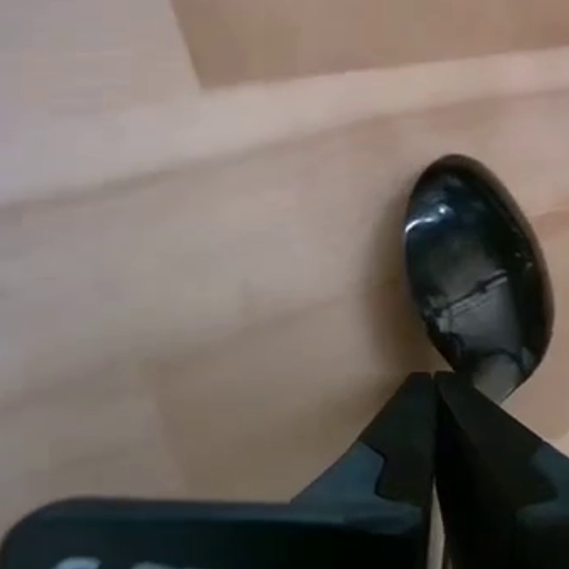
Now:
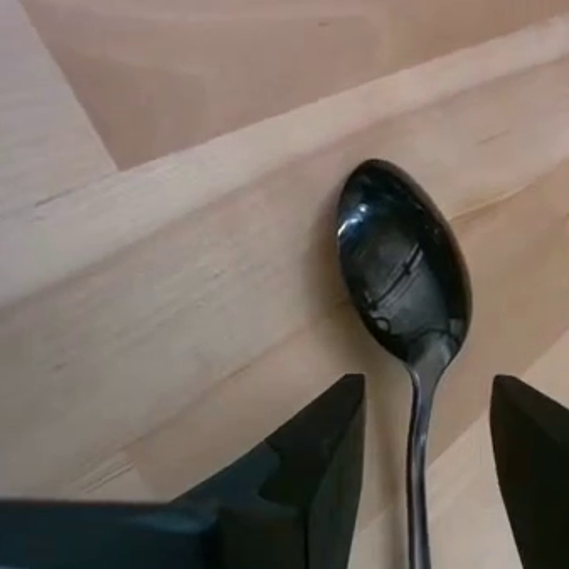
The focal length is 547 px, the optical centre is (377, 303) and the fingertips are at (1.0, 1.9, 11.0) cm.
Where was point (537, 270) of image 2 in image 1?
out of view
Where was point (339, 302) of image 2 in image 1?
[399, 278]
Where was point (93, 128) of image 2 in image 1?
[184, 46]
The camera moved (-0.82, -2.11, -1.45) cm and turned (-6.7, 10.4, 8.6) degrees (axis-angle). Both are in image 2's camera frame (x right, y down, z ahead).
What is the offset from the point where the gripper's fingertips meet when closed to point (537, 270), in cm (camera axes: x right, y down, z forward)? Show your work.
In image 1: out of view, so can't triangulate
Estimated depth ≈ 18.3 cm
Right of the camera = (x − centre x) × depth ÷ focal length = (537 − 377) × 18.3 ÷ 547 = 5.4 cm
Down from the camera = (y − centre y) × depth ÷ focal length = (270 − 303) × 18.3 ÷ 547 = -1.1 cm
From the fingertips = (right, down, depth) − fingertips = (5.4, -1.1, 18.3) − (1.0, 1.9, 11.0) = (4.4, -3.0, 7.3) cm
Would closing now pinch that exact spot? no
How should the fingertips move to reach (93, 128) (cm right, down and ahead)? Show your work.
In image 1: (184, 46)
Lens distortion: small
With the camera's turn undone = (184, 46) rotated by (6.7, -10.4, -8.6) degrees = (-4, -21)
Disparity in y = -21 − 128 = -149 px
Pixels from centre = -21 − 303 = -324 px
Depth = (focal length × move down − pixels from centre × move ahead) ÷ disparity = (547 × (-2.11) − (-324) × (-1.45)) ÷ (-149) = (-1154.17 − 469.8) ÷ (-149) = -1623.97 ÷ (-149) = 10.9 cm
Right of the camera = (x − centre x) × depth ÷ focal length = (93 − 377) × 10.9 ÷ 547 = -5.7 cm
Down from the camera = (y − centre y) × depth ÷ focal length = (128 − 303) × 10.9 ÷ 547 = -3.5 cm
From the fingertips = (right, down, depth) − fingertips = (-5.7, -3.5, 10.9) − (1.0, 1.9, 11.0) = (-6.7, -5.4, -0.1) cm
Would closing now pinch that exact spot? no
